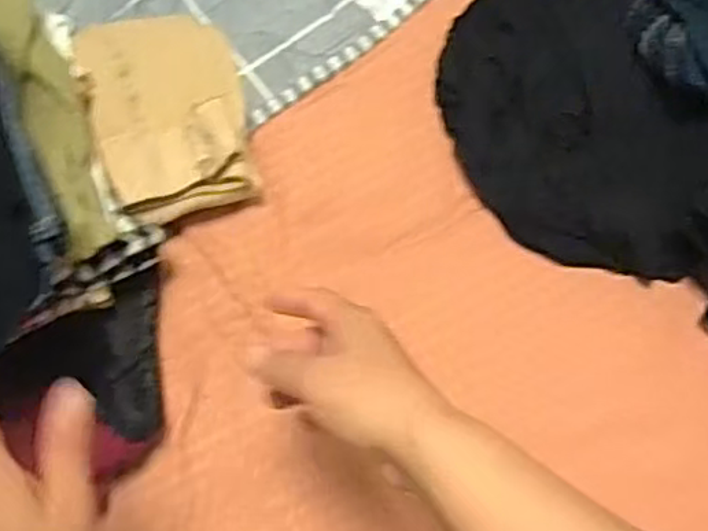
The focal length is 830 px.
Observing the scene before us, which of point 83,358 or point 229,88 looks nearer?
point 83,358

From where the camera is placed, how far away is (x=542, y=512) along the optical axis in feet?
1.185

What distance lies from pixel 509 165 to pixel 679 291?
0.186 meters

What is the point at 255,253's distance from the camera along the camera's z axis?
0.782 m

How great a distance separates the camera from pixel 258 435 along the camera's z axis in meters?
0.745

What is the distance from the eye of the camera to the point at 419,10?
82.5 cm

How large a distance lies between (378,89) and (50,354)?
39.4 centimetres

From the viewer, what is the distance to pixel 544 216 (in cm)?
77.9

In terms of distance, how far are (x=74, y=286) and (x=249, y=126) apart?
0.241 meters

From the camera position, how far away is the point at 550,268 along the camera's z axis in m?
0.778

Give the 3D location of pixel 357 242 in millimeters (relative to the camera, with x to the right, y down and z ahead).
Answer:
(1, -26, 801)

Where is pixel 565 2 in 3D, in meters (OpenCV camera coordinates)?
(0.209, -0.264, 0.808)

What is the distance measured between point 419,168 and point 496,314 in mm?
154

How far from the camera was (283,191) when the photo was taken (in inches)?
31.25

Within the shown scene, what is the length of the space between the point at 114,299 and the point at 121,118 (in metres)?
0.156

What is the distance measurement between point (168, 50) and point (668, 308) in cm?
51.4

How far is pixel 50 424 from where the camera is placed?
42.1 cm

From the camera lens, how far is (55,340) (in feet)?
2.126

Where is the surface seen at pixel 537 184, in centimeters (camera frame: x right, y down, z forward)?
(16.8, -7.9, 77.9)
